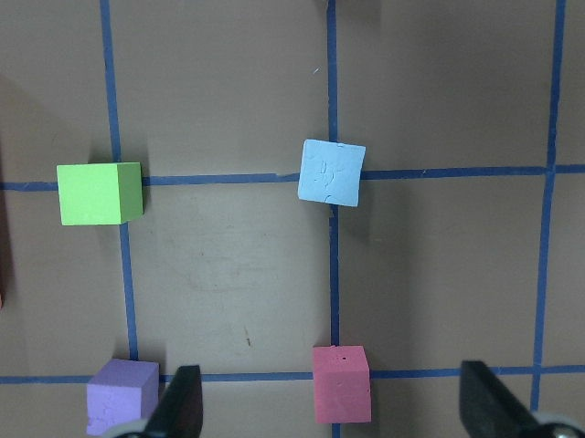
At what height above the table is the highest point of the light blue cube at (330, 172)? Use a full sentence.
Measured up from the table, the highest point of the light blue cube at (330, 172) is at 0.061 m.
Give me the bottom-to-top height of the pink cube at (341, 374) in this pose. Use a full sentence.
As it sits, the pink cube at (341, 374) is 0.055 m tall.
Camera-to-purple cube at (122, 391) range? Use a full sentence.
The camera sees the purple cube at (122, 391) at a depth of 0.454 m.
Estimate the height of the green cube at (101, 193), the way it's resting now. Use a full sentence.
In this pose, the height of the green cube at (101, 193) is 0.062 m.
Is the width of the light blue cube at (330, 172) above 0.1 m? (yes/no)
no
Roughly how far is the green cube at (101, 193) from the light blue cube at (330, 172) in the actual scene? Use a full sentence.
The 3D distance between the green cube at (101, 193) and the light blue cube at (330, 172) comes to 0.225 m.
